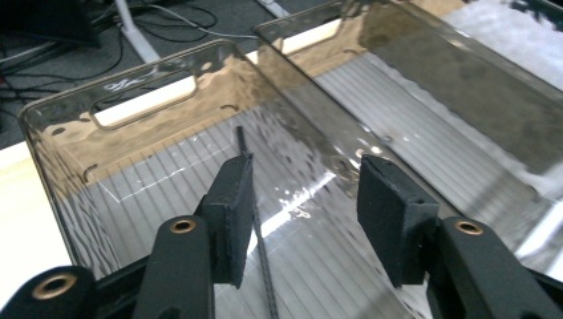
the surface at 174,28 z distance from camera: 1436 millimetres
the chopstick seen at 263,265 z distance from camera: 213 millimetres
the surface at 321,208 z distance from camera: 240 millimetres
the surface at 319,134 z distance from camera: 195 millimetres
